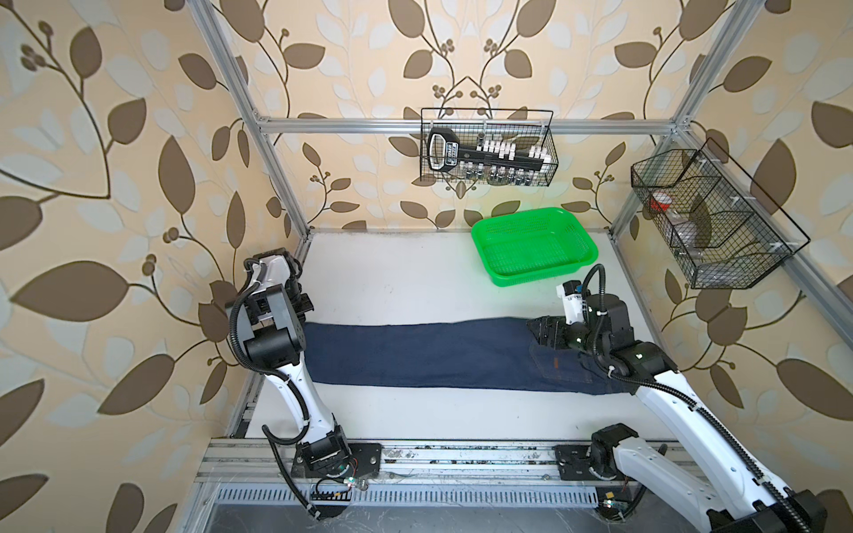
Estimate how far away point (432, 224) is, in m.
1.249
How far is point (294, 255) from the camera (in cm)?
122.0
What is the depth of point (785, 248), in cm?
62.0
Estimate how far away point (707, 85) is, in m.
0.836
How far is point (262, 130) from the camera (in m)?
0.936
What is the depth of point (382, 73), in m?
0.843
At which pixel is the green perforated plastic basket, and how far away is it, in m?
(517, 247), 1.174 m
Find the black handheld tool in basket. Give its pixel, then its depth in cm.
(444, 153), 86.7 cm
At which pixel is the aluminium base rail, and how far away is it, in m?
(242, 472), 0.741 m
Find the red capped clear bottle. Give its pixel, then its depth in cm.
(661, 201), 82.3 cm
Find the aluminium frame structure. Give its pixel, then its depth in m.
(261, 127), 0.932 m
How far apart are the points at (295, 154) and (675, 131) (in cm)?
112.9
